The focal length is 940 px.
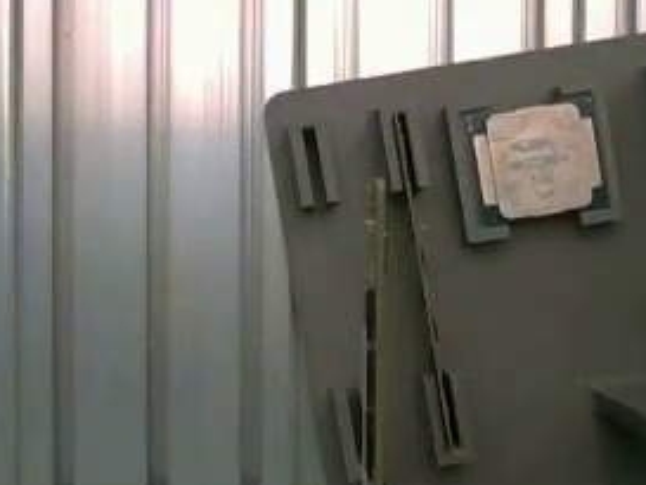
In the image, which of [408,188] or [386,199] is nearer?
[408,188]

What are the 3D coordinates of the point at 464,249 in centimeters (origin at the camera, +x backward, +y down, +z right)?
(-39.0, 0.3, 5.9)

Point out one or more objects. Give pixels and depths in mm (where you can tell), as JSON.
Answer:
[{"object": "square silver CPU chip", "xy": [538, 157], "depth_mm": 378}, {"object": "ram", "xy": [379, 353]}]

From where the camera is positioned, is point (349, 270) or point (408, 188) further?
point (349, 270)

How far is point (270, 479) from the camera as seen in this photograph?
39.3cm

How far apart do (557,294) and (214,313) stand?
14.4cm

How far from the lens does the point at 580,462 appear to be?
15.32 inches

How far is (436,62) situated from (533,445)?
0.17 metres

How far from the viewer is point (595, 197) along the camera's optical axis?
381 millimetres

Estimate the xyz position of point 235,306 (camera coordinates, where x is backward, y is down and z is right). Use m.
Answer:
(-0.394, 0.027, -0.037)

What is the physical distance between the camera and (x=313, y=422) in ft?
1.29

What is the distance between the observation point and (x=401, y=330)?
1.274 ft

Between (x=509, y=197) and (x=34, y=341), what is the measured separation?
0.677ft

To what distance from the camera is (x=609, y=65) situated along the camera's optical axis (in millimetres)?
394

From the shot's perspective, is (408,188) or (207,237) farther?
(207,237)

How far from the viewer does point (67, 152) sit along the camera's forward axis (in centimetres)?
39.3

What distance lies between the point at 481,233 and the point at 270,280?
0.295 feet

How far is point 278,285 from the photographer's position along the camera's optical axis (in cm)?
39.5
